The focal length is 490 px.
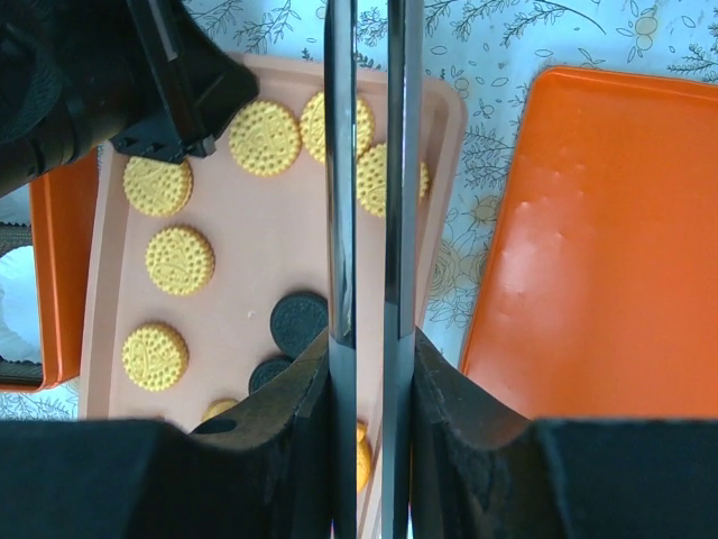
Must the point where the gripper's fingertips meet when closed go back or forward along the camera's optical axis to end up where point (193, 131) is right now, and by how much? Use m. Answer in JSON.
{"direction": "forward", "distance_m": 0.097}

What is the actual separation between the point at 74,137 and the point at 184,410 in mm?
227

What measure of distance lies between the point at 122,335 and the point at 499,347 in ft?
0.902

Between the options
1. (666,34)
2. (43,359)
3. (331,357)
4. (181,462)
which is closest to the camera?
(181,462)

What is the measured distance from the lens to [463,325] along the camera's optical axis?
13.27 inches

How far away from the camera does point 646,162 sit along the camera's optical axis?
302 millimetres

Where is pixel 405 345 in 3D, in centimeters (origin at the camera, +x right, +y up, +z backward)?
(1.0, -1.5, -9.9)

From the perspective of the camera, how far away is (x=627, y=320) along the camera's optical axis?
12.41 inches

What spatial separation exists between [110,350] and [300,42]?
0.262 metres

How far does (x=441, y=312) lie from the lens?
0.339 metres

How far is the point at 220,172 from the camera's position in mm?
337

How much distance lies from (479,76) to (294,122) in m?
0.125

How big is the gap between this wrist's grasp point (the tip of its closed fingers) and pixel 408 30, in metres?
0.089

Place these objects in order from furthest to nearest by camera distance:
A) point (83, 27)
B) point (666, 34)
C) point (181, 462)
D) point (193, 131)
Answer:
1. point (666, 34)
2. point (193, 131)
3. point (83, 27)
4. point (181, 462)

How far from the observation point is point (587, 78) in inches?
11.84

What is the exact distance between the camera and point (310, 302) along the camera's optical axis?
328 millimetres

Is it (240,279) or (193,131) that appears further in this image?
(240,279)

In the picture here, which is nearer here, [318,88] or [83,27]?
[83,27]

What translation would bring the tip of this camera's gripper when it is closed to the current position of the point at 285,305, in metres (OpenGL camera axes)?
(-0.054, -0.005, -0.183)

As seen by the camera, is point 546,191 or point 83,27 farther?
point 546,191

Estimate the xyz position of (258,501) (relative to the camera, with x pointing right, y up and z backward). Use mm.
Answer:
(-11, -25, -53)

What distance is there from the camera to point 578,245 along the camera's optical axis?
1.034ft

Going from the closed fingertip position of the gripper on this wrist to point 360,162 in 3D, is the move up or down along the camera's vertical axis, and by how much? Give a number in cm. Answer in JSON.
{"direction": "up", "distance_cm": 8.9}

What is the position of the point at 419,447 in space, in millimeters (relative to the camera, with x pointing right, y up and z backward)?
(10, -30, -80)

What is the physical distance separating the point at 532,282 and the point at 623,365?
83mm

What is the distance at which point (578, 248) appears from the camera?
0.315m

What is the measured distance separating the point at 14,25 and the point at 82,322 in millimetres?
235
